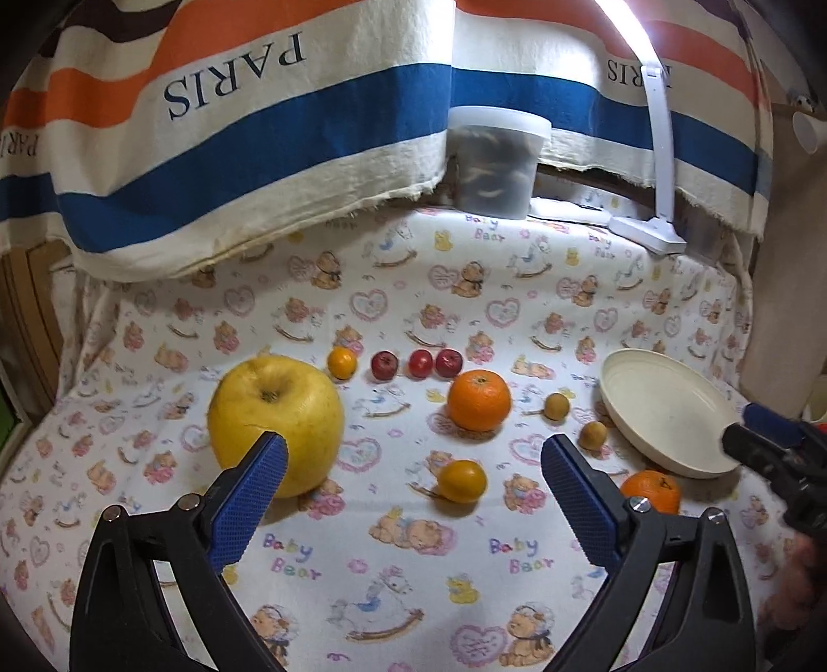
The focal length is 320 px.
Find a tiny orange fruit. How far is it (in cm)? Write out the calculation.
Location: (478, 405)
Edge pixels: (447, 396), (511, 405)
Size in pixels = √((511 − 447)² + (405 − 396)²) = 65 px
Physical size ≈ 4.9 cm
Depth = focal length × physical size / size in pixels = 320 × 4.9 / 65 = 24.1 cm
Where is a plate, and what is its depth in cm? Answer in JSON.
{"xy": [664, 407], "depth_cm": 25.5}
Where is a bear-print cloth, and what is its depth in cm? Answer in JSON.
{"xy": [366, 570], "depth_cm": 14.0}
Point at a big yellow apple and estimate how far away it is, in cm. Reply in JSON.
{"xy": [271, 393], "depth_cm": 16.7}
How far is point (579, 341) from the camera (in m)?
0.330
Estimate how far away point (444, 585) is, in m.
0.134
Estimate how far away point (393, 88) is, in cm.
18.0
